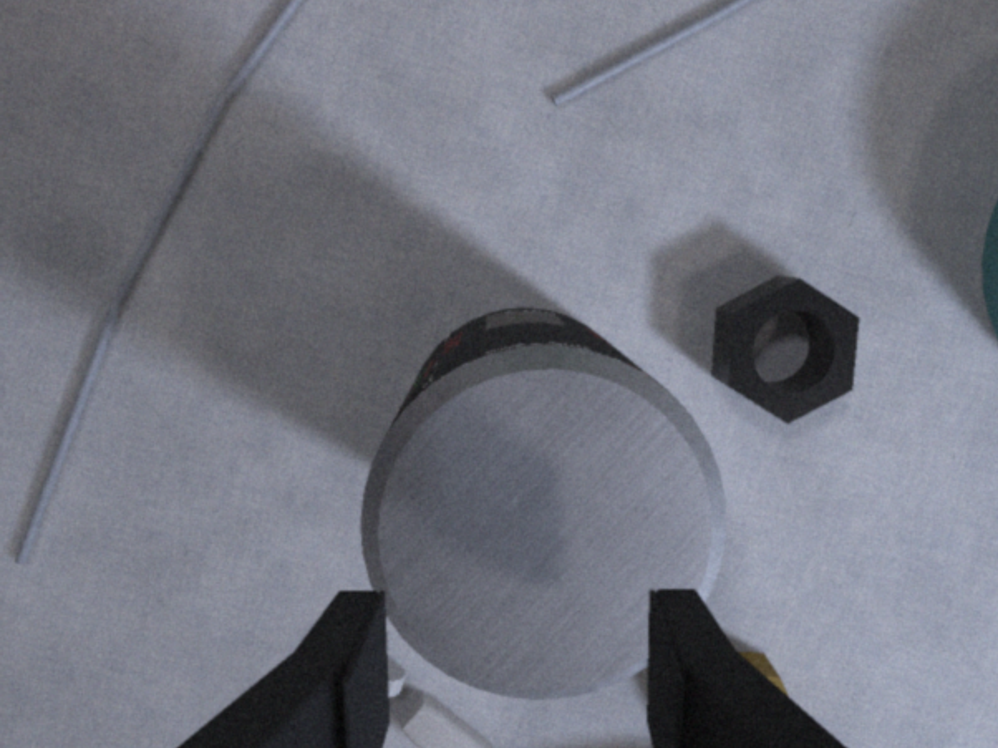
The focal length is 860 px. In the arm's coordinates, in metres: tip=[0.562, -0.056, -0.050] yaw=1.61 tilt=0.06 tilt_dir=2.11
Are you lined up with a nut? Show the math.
Nut: pixel (819, 362)
Spot straight below the gripper: (512, 587)
Error right in the image ≈ 0.099 m
Error up in the image ≈ 0.030 m
Image right, in the arm's axes = (cos(yaw), sin(yaw)) = (cos(1.61), sin(1.61)) = (-0.039, 0.999)
Image up, in the arm's axes = (-sin(yaw), cos(yaw)) = (-0.999, -0.039)
Move = error right × image right + error up × image up = 0.099 × (-0.039, 0.999) + 0.030 × (-0.999, -0.039) = (-0.034, 0.098) m
Goal = tip + move = (0.562, -0.056) + (-0.034, 0.098) = (0.528, 0.042) m
Distance to move = √((-0.034)² + 0.098²) = 0.104 m
Lined up (within 0.02 m)? 0.104 ≥ 0.02, so no
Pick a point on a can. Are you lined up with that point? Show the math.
Can: pixel (537, 508)
Spot straight below the gripper: (512, 587)
Error right in the image ≈ 0.005 m
Error up in the image ≈ 0.016 m
Image right, in the arm's axes = (cos(yaw), sin(yaw)) = (cos(1.61), sin(1.61)) = (-0.039, 0.999)
Image up, in the arm's axes = (-sin(yaw), cos(yaw)) = (-0.999, -0.039)
Move = error right × image right + error up × image up = 0.005 × (-0.039, 0.999) + 0.016 × (-0.999, -0.039) = (-0.016, 0.004) m
Goal = tip + move = (0.562, -0.056) + (-0.016, 0.004) = (0.546, -0.052) m
Distance to move = √((-0.016)² + 0.004²) = 0.016 m
Lined up (within 0.02 m)? 0.016 < 0.02, so yes
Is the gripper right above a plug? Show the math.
Plug: pixel (445, 733)
Spot straight below the gripper: (512, 587)
Error right in the image ≈ -0.020 m
Error up in the image ≈ -0.091 m
Image right, in the arm's axes = (cos(yaw), sin(yaw)) = (cos(1.61), sin(1.61)) = (-0.039, 0.999)
Image up, in the arm's axes = (-sin(yaw), cos(yaw)) = (-0.999, -0.039)
Move = error right × image right + error up × image up = -0.020 × (-0.039, 0.999) + (-0.091) × (-0.999, -0.039) = (0.092, -0.016) m
Goal = tip + move = (0.562, -0.056) + (0.092, -0.016) = (0.654, -0.072) m
Distance to move = √(0.092² + (-0.016)²) = 0.093 m
Lined up (within 0.02 m)? 0.093 ≥ 0.02, so no
